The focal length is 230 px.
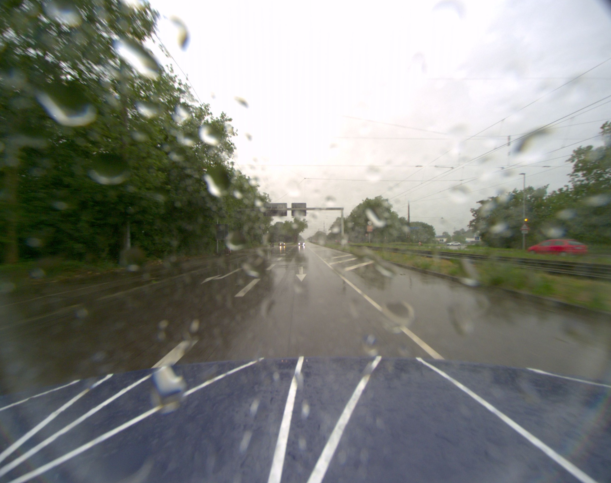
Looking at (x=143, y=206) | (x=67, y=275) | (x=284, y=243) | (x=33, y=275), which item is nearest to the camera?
(x=33, y=275)

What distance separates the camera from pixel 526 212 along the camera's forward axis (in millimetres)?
41087

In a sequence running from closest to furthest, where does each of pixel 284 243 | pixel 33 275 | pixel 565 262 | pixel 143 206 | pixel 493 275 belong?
pixel 493 275
pixel 33 275
pixel 143 206
pixel 565 262
pixel 284 243

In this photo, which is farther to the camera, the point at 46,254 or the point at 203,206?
the point at 203,206

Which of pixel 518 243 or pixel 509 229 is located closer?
pixel 509 229

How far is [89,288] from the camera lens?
7.72 metres

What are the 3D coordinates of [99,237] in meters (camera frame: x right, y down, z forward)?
(-9.98, -0.21, 10.89)

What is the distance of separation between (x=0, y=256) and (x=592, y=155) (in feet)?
150

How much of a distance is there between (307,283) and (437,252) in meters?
19.4

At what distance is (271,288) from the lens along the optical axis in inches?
320

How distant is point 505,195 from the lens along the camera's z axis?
46.0 m

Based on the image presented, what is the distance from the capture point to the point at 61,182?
391 inches

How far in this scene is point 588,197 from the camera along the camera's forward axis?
79.8ft

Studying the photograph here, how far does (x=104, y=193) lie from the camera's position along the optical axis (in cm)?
967

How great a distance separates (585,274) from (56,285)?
866 inches

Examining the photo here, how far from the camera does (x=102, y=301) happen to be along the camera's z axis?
6370mm

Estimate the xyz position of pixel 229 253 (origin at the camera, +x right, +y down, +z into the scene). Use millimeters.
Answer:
(-8195, 1305, 24379)

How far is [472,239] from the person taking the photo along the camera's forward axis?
56860mm

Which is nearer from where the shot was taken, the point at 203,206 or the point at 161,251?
the point at 161,251

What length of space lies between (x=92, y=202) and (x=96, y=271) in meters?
3.03

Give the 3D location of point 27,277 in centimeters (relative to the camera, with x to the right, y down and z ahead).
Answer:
(-938, 121, 755)

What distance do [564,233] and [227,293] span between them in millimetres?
48396

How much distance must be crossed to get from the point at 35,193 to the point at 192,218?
921cm
